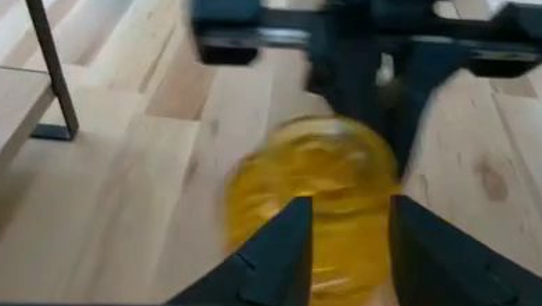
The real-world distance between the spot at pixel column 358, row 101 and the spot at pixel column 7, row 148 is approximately 16.9 cm.
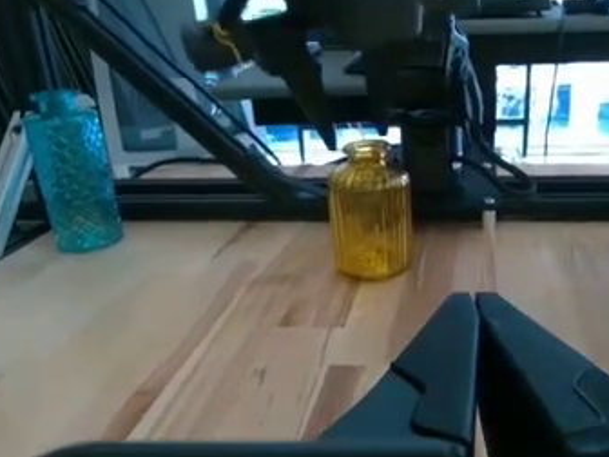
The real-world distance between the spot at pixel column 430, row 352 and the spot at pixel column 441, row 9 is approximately 32.8 cm.
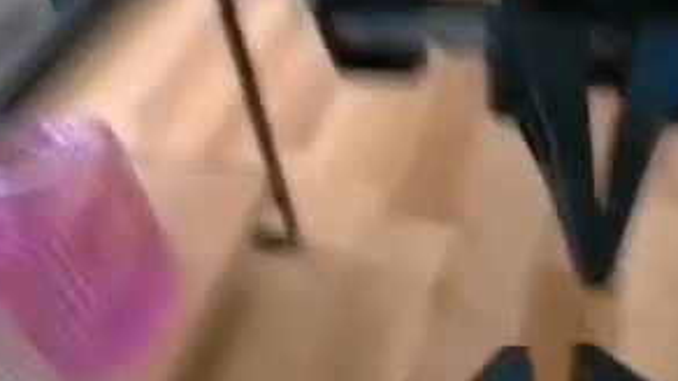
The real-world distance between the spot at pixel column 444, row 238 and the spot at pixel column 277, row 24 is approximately 23.1 cm.
